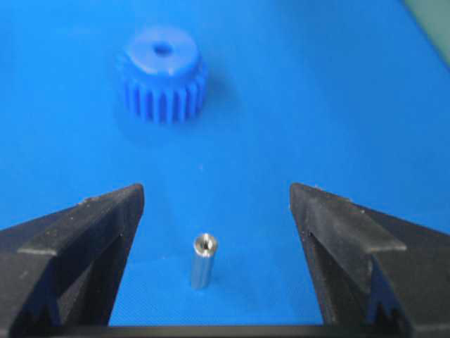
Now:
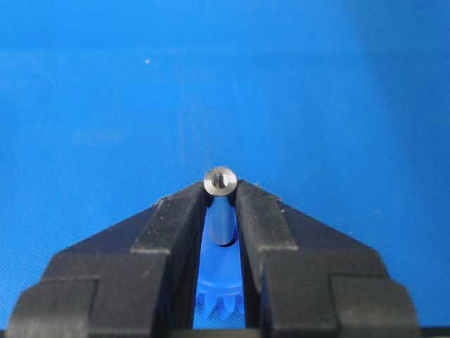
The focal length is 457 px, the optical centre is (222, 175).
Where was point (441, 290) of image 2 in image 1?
[313, 115]
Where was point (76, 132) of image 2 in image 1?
[68, 37]
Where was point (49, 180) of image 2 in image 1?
[50, 61]
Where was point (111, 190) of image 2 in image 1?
[92, 65]
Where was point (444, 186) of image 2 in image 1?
[315, 63]
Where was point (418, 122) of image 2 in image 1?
[298, 30]
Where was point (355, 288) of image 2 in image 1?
on the gripper
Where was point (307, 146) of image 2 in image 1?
[223, 43]
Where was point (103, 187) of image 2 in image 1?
[86, 64]
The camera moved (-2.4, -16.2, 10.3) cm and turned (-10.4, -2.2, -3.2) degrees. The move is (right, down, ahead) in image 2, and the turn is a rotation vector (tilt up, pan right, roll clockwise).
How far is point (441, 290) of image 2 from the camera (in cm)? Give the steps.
In image 1: (313, 115)
Lens distortion: small
Corrected for the turn = (313, 115) rotated by (10.4, 2.2, 3.2) degrees = (341, 33)
Shift in y = 33 − 290 = -257 px
Pixels from centre = 33 − 175 = -142 px
Depth = (focal length × move down − pixels from centre × move ahead) ÷ shift = (457 × (-16.2) − (-142) × 10.3) ÷ (-257) = (-7403.4 − (-1462.6)) ÷ (-257) = -5940.8 ÷ (-257) = 23.1 cm
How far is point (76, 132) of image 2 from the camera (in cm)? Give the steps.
In image 1: (68, 37)
Lens distortion: small
Corrected for the turn = (68, 37) rotated by (10.4, 2.2, 3.2) degrees = (87, -66)
Shift in y = -66 − 132 = -198 px
Pixels from centre = -66 − 175 = -241 px
Depth = (focal length × move down − pixels from centre × move ahead) ÷ shift = (457 × (-16.2) − (-241) × 10.3) ÷ (-198) = (-7403.4 − (-2482.3)) ÷ (-198) = -4921.1 ÷ (-198) = 24.9 cm
